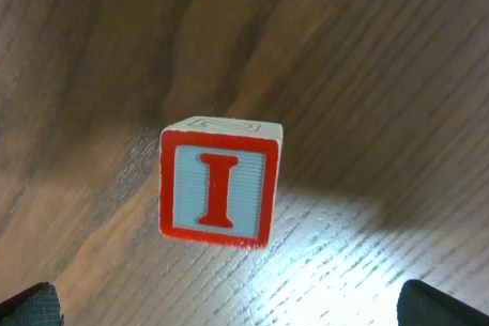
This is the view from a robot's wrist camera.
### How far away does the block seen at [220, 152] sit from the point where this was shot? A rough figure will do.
Somewhere near 8 centimetres.

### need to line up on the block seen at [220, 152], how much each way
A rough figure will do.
The offset is 0 centimetres left and 4 centimetres up.

